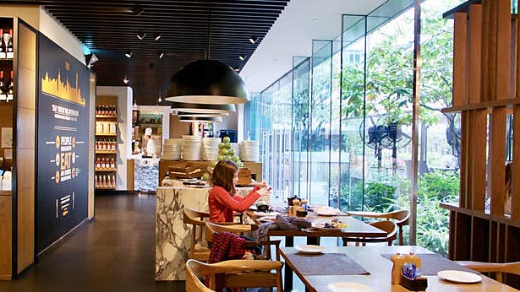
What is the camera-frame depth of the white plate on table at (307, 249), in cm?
343.9
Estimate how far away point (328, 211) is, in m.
5.45
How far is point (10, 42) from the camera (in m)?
6.32
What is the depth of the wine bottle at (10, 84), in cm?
638.7
